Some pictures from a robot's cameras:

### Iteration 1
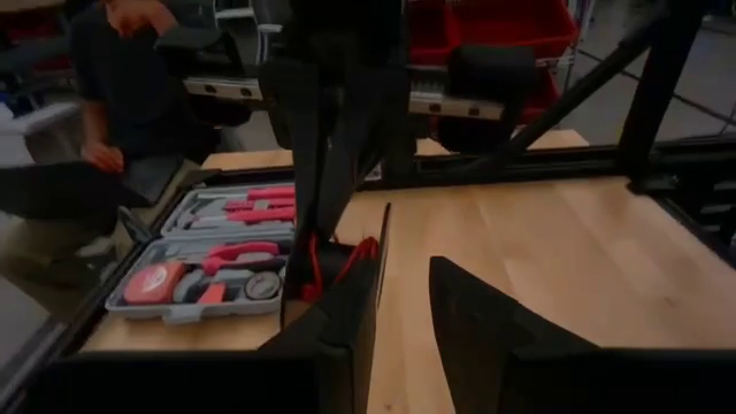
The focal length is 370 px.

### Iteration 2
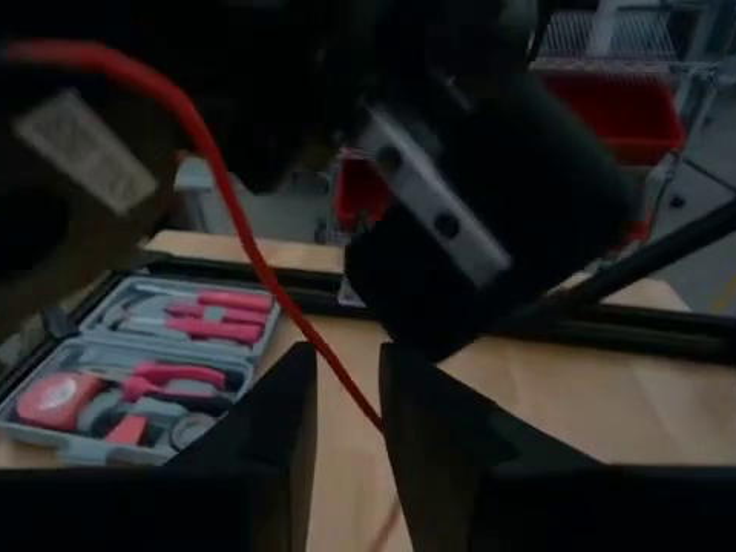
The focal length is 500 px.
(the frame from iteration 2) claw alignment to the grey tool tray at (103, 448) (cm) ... left 16.9 / down 20.1
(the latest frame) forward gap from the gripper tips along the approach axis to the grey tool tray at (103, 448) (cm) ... 22.1
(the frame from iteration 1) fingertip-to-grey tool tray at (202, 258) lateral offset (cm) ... left 22.6
